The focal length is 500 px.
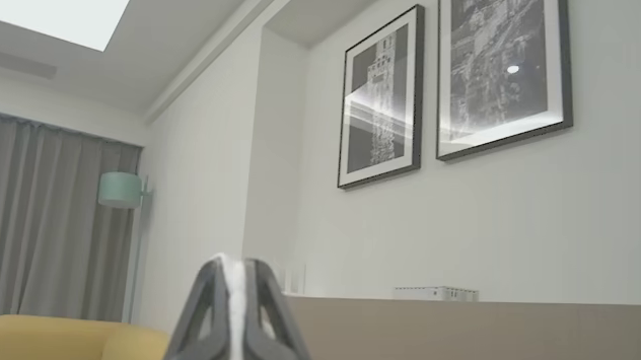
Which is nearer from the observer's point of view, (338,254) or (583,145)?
(583,145)

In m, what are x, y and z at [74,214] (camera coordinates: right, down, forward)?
(-1.858, 0.249, 3.531)

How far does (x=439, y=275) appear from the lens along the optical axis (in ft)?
5.297

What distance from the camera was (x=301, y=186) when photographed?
2.366 m

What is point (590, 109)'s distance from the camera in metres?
1.373

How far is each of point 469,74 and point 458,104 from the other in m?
0.096

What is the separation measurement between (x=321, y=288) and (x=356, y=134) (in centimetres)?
64.5

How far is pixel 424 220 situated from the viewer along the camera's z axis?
5.640ft

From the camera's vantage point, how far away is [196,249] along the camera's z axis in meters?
2.544

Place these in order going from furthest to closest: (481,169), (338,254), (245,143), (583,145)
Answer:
(245,143)
(338,254)
(481,169)
(583,145)

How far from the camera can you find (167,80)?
3.423 metres

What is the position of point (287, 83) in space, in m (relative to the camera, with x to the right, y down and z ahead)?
(-0.164, -0.463, 2.479)

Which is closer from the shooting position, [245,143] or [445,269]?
[445,269]

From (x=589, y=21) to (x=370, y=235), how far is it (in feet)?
3.024

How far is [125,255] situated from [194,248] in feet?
4.685

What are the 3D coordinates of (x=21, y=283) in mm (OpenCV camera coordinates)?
(-2122, 727, 3200)

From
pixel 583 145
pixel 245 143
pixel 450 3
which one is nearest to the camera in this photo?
pixel 583 145

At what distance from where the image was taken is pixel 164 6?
2.677m

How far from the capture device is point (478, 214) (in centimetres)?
155.7

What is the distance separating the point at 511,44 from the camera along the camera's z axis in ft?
5.151

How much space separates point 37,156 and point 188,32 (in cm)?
160.3

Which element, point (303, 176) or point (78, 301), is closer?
point (303, 176)

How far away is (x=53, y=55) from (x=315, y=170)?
2115 mm
